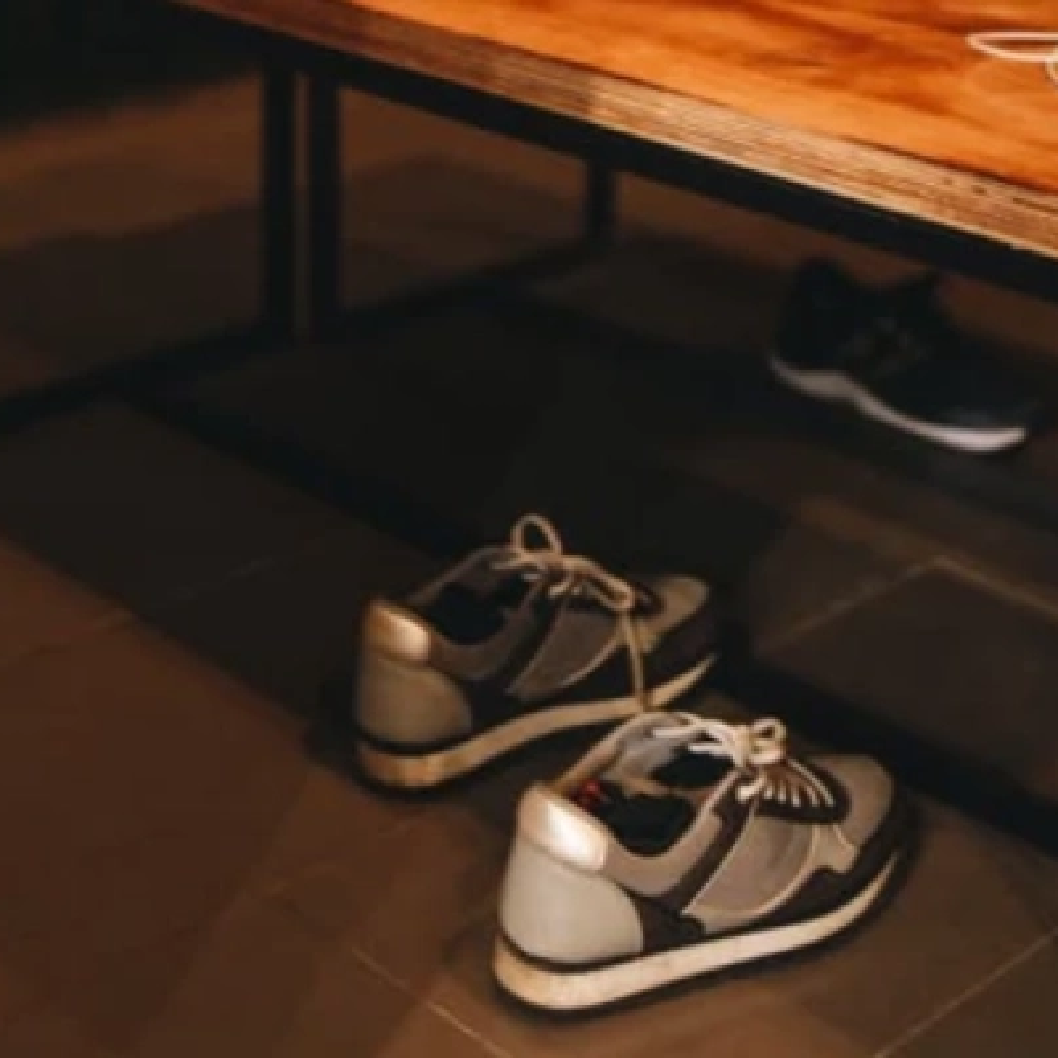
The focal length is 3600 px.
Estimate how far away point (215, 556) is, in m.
2.336
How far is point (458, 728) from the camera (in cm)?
205.9
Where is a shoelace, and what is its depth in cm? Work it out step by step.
Pixel: (577, 580)
Opposite edges: (517, 525), (649, 699)
Size in pixels = √((649 − 517)² + (699 − 525)²) = 218 px
Real size ≈ 12.8 cm
Distance from the camera = focal length × real size / size in pixels = 3600 × 12.8 / 218 = 211.4 cm
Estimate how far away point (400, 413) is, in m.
2.578
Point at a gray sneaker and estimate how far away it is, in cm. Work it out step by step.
Pixel: (686, 860)
Opposite edges: (501, 919), (897, 797)
Size in pixels = √((897 − 501)² + (919 − 797)²) = 414 px
Real size ≈ 22.2 cm
Distance from the camera = focal length × real size / size in pixels = 3600 × 22.2 / 414 = 193.0 cm
